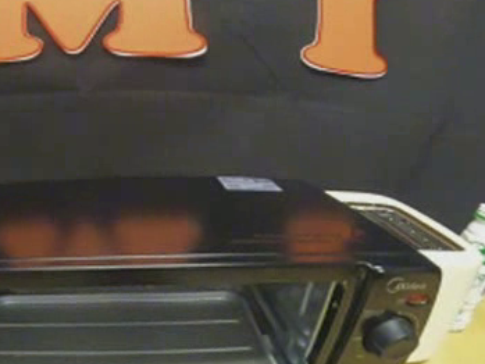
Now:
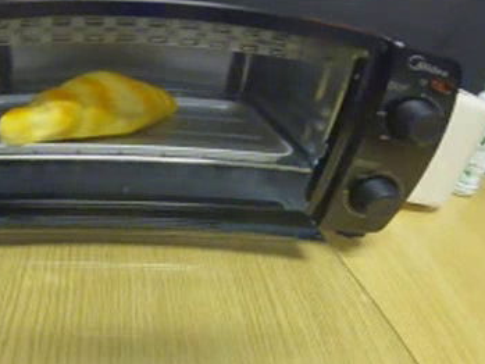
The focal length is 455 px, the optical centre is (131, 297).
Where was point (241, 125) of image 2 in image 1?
[233, 330]
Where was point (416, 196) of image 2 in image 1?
[407, 358]
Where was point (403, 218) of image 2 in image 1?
out of view
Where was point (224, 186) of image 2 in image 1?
out of view
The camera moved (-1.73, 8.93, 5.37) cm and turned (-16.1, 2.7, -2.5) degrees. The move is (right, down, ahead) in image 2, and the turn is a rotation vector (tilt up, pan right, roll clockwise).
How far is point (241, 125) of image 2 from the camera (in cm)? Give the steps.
In image 1: (233, 330)
Lens distortion: too large to triangulate
Estimated depth: about 34.6 cm
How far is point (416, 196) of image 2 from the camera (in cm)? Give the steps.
In image 1: (407, 358)
Lens distortion: too large to triangulate
Estimated depth: about 41.0 cm
